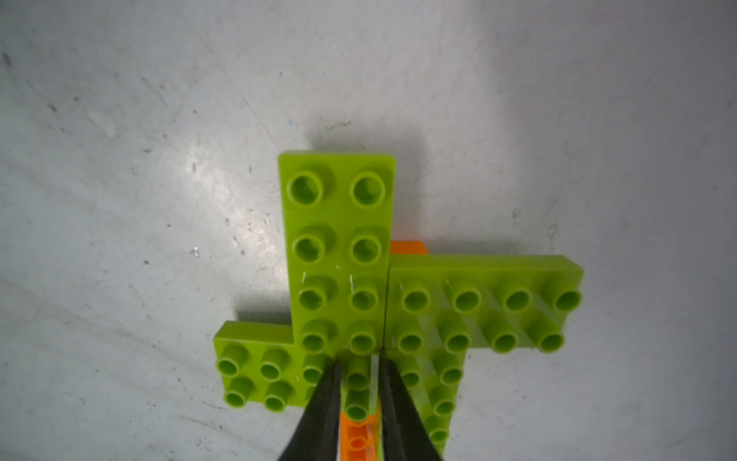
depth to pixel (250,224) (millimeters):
95
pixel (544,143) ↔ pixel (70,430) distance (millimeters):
250
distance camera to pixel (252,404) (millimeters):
129
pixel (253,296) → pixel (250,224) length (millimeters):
30
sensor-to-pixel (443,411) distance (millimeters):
98
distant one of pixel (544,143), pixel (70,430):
pixel (70,430)
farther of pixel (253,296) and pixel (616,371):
pixel (616,371)
